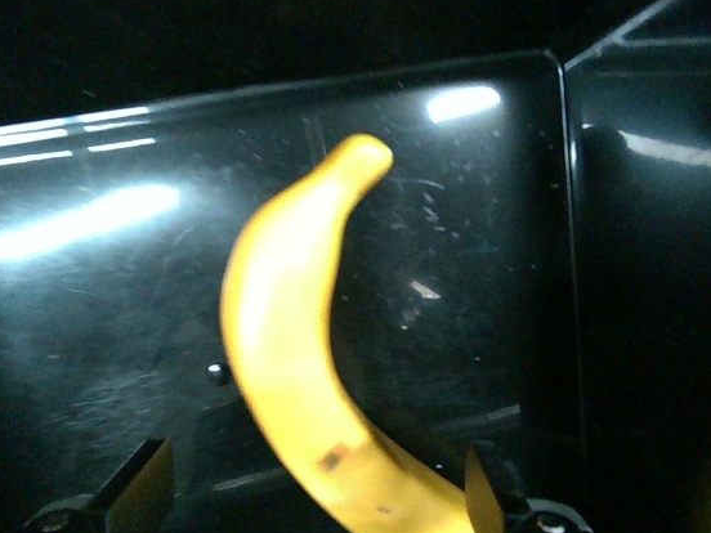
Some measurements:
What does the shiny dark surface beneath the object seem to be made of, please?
It looks like glossy black plastic.
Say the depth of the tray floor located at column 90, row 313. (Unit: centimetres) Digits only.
20.0
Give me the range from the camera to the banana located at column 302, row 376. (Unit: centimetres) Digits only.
16.5
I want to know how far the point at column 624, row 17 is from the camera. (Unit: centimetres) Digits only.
16.0
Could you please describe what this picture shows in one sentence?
A yellow banana with a few brown marks lies in a shiny, scuffed black container, with parts of a gripper visible at the bottom of the view.
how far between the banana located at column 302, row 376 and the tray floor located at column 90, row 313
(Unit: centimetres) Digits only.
9.8
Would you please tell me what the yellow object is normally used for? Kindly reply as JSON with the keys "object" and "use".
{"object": "banana", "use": "eating as a fruit, or as a model of one for play or display if it is artificial"}
